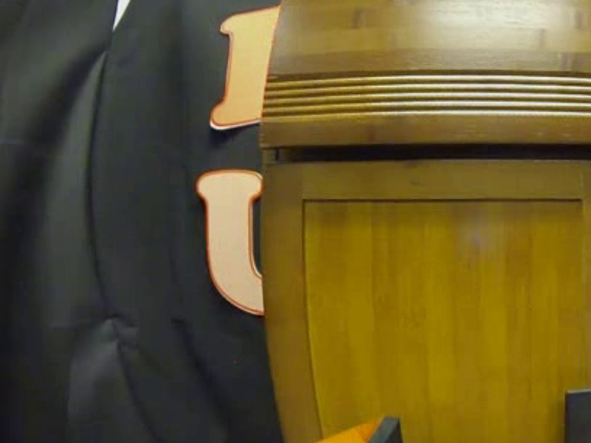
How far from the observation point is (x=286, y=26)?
37.1cm

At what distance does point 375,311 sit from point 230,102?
2.648ft

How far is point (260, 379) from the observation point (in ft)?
3.354

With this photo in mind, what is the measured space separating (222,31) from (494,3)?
0.870 metres

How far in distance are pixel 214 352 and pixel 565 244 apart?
91.7 centimetres

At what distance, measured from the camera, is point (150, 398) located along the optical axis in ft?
3.228

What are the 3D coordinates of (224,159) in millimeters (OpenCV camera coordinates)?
(-165, -149, 1025)

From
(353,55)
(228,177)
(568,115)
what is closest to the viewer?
(568,115)

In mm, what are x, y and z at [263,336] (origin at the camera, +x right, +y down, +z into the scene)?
(-85, 276, 1001)

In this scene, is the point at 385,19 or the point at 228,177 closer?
the point at 385,19

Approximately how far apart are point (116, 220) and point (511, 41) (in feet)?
3.026

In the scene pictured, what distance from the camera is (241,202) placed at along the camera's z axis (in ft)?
3.268

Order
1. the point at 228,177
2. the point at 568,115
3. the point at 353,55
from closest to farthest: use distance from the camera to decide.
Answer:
the point at 568,115
the point at 353,55
the point at 228,177

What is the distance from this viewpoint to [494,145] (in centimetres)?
30.9

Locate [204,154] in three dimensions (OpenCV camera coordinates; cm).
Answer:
(-21.7, -16.3, 104.5)

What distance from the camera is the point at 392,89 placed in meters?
0.329

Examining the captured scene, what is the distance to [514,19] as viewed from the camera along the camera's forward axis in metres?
0.304

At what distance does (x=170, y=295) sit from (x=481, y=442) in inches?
34.07

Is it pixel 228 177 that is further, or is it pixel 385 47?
pixel 228 177

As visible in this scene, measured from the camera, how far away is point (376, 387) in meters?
0.343

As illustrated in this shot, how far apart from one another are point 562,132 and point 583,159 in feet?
0.105

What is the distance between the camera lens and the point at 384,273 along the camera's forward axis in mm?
340

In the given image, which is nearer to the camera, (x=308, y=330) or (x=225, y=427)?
(x=308, y=330)
